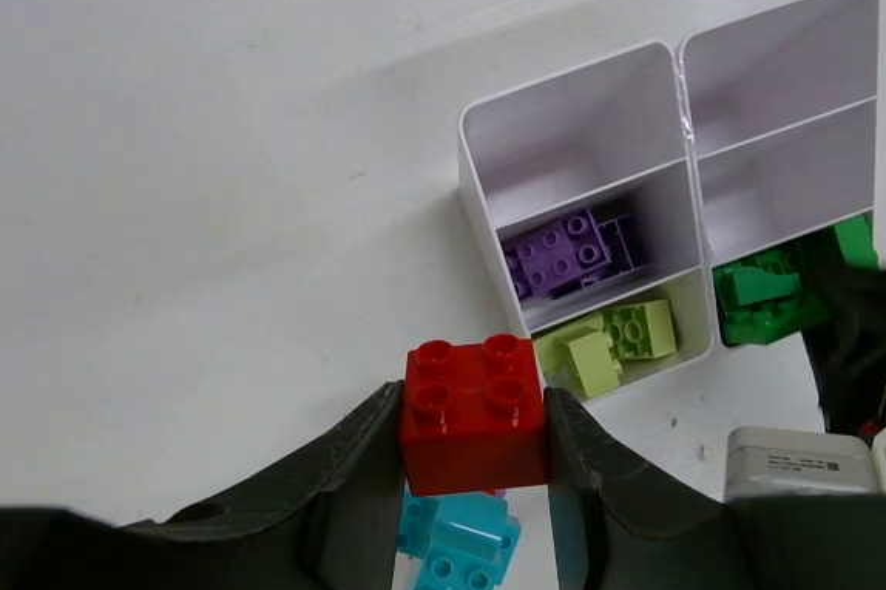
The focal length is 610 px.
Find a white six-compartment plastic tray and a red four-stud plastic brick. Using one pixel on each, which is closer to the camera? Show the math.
White six-compartment plastic tray: pixel (642, 115), depth: about 29.1 cm
Red four-stud plastic brick: pixel (471, 413), depth: about 13.2 cm
Depths: 13.2 < 29.1
Answer: red four-stud plastic brick
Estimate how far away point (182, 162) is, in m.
0.360
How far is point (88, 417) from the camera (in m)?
0.361
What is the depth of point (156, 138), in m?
0.358
